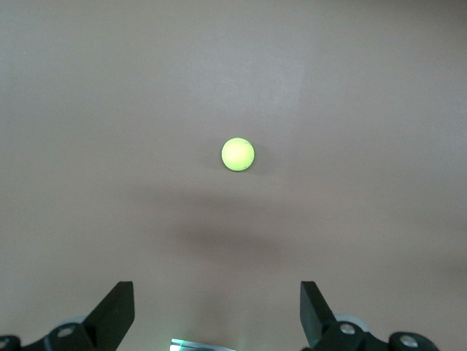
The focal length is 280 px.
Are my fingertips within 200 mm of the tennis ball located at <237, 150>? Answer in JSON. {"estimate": false}
